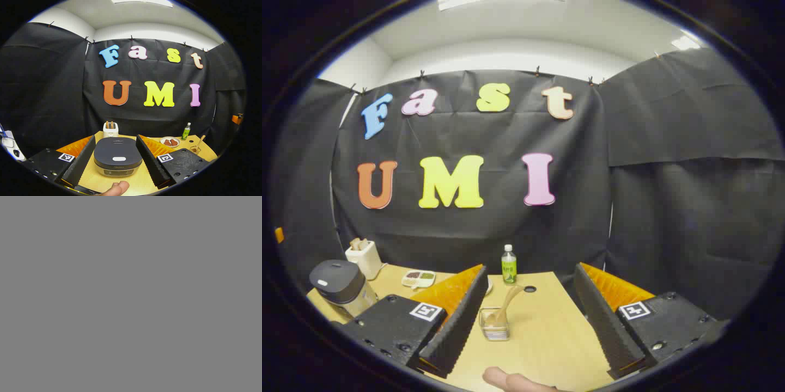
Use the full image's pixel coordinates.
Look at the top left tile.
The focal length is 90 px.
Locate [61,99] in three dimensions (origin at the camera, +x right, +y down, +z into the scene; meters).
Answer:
(-0.646, 0.014, 0.624)

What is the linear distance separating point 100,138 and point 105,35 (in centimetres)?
145.3

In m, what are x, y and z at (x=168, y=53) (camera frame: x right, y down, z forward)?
(0.465, -0.600, 0.853)

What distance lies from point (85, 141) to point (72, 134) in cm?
88.3

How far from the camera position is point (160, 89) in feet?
2.89

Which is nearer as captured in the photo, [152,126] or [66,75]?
[66,75]

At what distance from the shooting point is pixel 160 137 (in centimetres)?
84.2

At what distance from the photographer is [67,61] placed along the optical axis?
25.16 inches

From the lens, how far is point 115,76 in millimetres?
892

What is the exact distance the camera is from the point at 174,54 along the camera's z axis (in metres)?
0.84

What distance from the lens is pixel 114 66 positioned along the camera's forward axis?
89.4 cm

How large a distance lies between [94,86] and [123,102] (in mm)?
373

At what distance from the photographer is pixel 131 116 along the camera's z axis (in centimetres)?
87.5

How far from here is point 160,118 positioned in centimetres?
85.1

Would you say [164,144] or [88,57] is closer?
[164,144]

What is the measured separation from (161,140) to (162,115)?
0.29m
